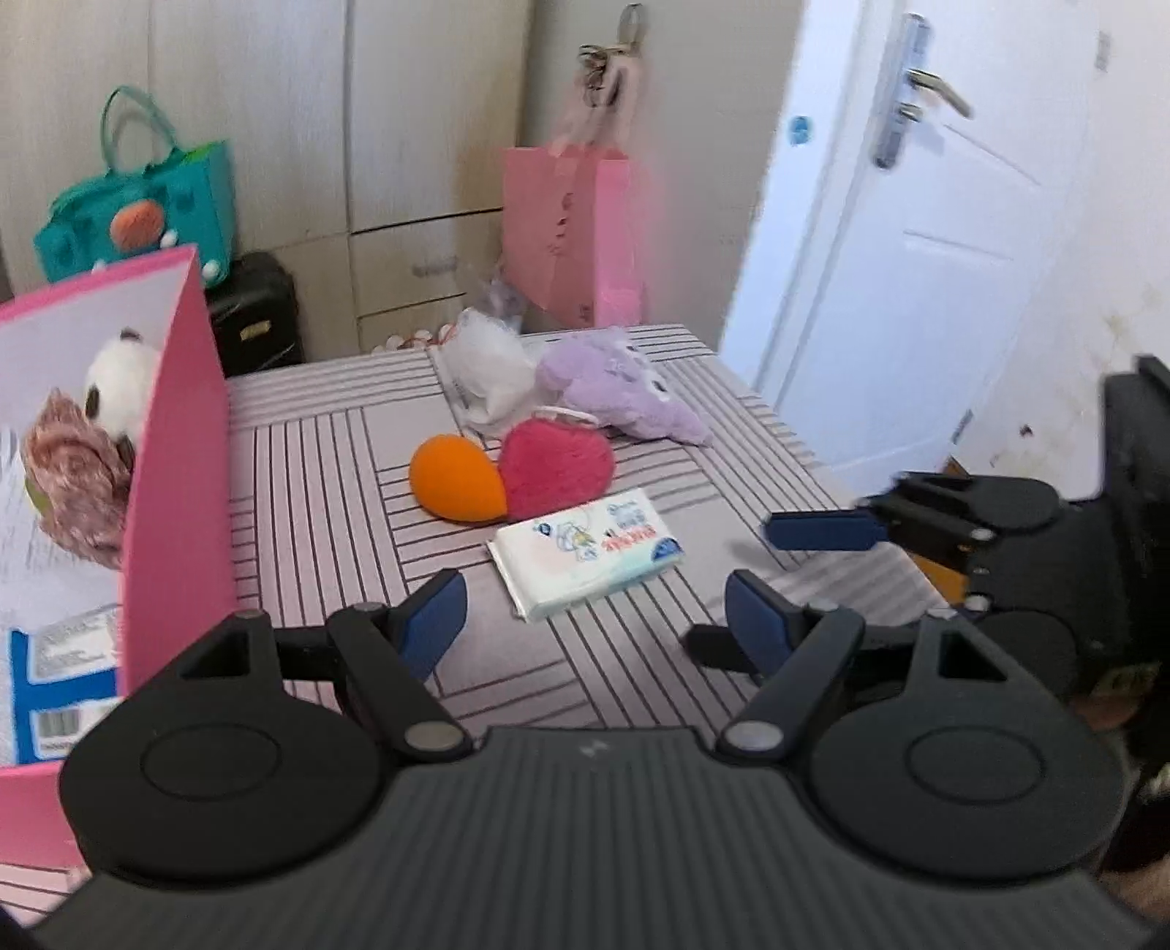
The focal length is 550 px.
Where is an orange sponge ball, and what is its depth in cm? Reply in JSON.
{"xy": [457, 483], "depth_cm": 24.9}
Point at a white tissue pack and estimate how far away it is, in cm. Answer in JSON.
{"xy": [562, 559], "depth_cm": 23.5}
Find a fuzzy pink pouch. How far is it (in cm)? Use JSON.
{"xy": [554, 463], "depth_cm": 26.5}
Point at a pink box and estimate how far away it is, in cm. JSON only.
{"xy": [176, 582], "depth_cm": 13.0}
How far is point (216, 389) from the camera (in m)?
0.265
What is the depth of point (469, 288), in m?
1.143
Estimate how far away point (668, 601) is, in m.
0.252
